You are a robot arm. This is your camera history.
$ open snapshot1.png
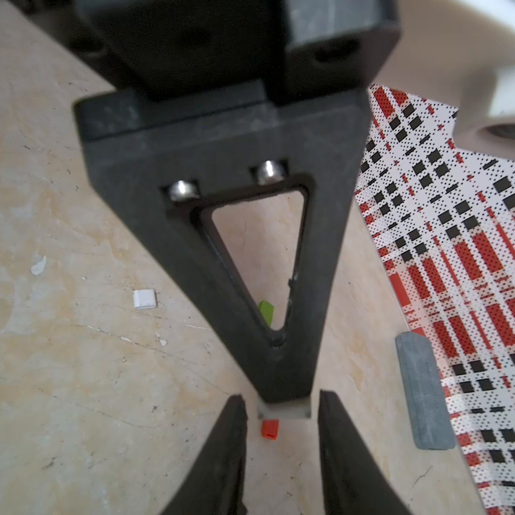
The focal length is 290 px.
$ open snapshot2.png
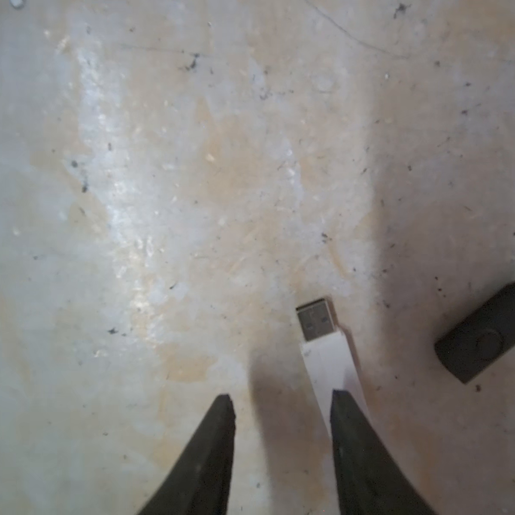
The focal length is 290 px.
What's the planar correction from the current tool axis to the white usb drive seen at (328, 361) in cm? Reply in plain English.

Move 1.8 cm right and 0.3 cm up to align with the white usb drive seen at (328, 361).

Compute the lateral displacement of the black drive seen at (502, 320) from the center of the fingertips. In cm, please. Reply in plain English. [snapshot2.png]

About 8.4 cm right, I think.

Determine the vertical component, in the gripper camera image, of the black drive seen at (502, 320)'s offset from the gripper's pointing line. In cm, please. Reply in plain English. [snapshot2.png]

Move 1.7 cm up.

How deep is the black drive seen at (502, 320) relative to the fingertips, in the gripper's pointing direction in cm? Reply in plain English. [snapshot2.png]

The black drive seen at (502, 320): 2.6 cm.

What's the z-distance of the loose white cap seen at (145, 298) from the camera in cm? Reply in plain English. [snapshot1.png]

Approximately 27.9 cm.

